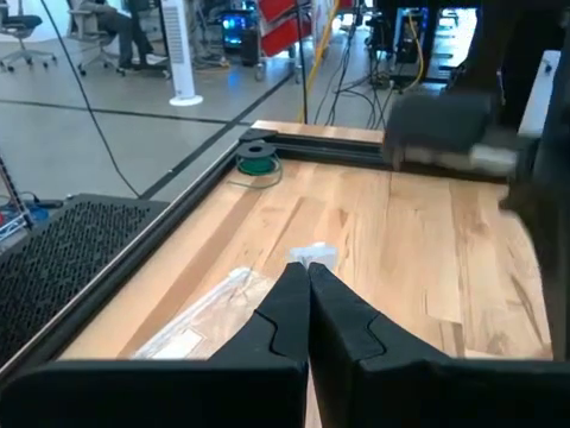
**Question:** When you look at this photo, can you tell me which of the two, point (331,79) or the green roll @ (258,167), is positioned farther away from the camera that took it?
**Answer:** Point (331,79)

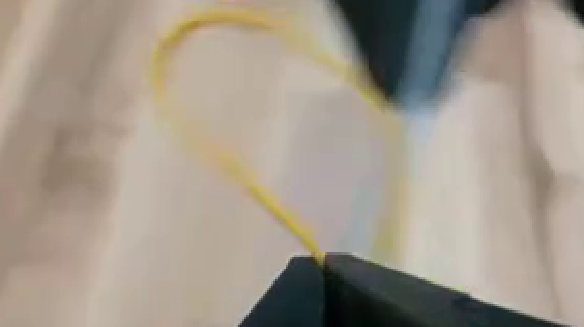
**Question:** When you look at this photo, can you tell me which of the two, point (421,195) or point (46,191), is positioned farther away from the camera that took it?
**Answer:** Point (421,195)

